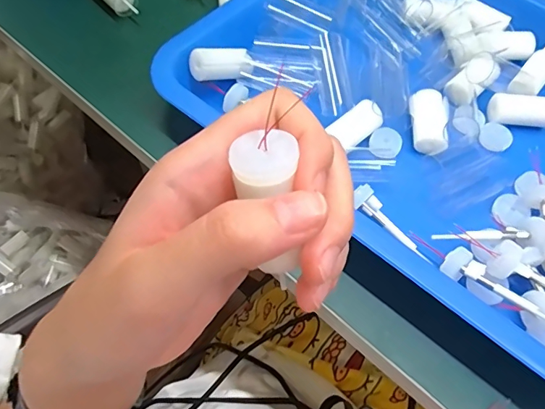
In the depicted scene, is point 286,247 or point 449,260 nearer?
point 286,247

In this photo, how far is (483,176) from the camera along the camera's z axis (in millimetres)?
280

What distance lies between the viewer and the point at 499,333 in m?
0.217

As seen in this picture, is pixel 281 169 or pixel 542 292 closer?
pixel 281 169

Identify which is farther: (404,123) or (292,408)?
(292,408)

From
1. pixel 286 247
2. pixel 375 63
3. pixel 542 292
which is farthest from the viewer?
pixel 375 63

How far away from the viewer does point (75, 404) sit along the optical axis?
0.659 feet

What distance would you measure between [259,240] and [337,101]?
197 mm

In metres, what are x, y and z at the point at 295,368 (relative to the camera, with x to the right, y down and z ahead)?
(0.023, 0.162, 0.440)

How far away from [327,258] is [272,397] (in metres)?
0.310

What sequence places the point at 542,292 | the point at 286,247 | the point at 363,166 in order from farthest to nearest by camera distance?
the point at 363,166 > the point at 542,292 > the point at 286,247

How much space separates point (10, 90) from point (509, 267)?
780mm

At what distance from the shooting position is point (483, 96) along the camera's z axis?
1.031 feet

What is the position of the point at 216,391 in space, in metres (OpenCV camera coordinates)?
(-0.051, 0.175, 0.416)

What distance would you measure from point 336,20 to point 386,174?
0.136 meters

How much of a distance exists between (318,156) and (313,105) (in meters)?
0.161

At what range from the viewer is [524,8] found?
331 mm

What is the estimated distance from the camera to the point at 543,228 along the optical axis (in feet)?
0.811

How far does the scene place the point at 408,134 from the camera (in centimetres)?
29.6

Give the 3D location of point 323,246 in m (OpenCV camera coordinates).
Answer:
(0.016, 0.013, 0.137)

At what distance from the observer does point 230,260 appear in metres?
0.114

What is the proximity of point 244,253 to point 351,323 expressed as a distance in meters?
0.143

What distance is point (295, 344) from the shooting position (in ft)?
1.507
